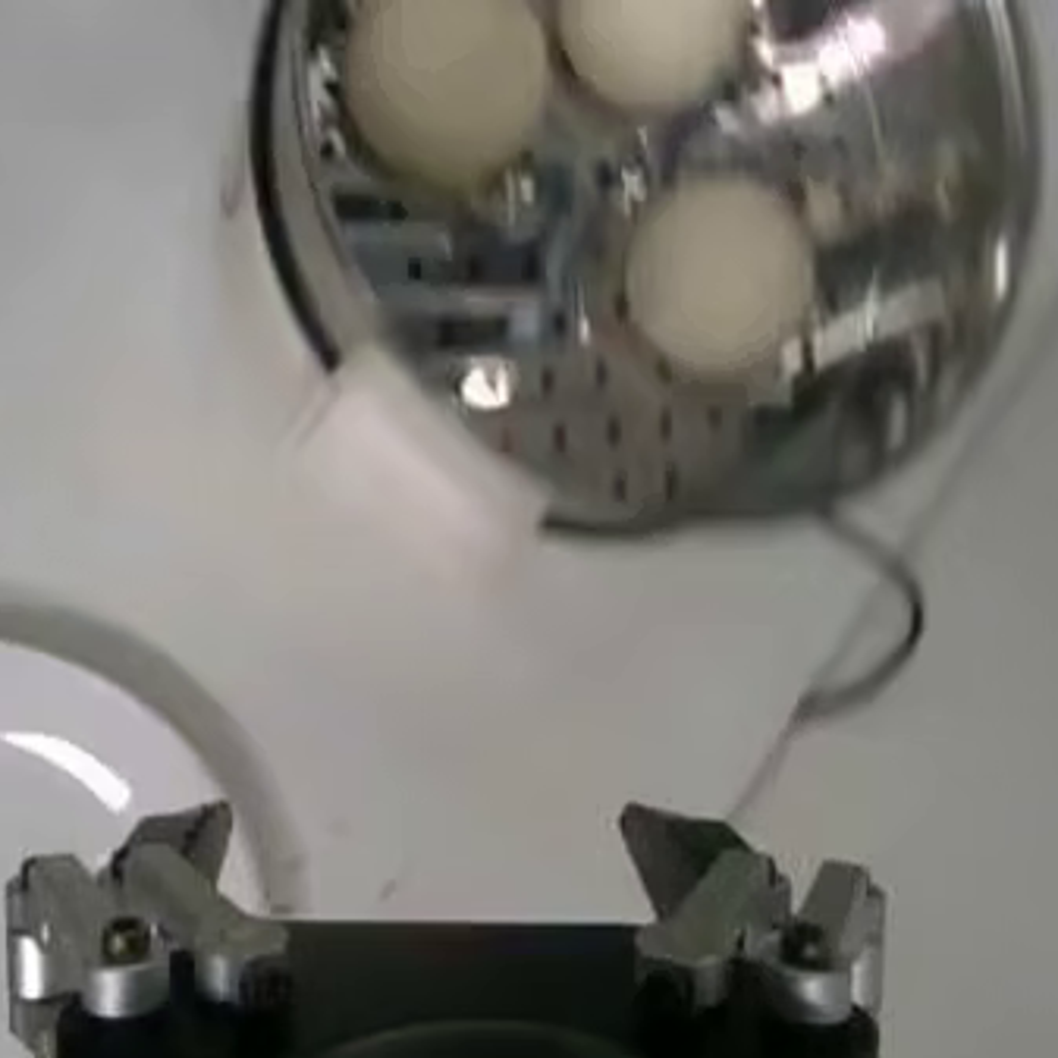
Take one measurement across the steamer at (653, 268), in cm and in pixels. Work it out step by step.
True span ≈ 27.4 cm
Endpoints: (290, 268), (1021, 268)
Span in pixels = 1021 − 290 = 731 px
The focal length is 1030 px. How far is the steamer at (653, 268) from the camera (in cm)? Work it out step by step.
Depth = focal length × true span ÷ span in pixels = 1030 × 27.4 ÷ 731 = 38.6 cm
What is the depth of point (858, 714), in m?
0.581
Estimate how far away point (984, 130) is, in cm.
39.7
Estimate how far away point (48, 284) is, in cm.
49.3
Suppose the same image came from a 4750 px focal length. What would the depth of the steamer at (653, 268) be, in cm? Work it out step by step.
Depth = focal length × true span ÷ span in pixels = 4750 × 27.4 ÷ 731 = 178.0 cm
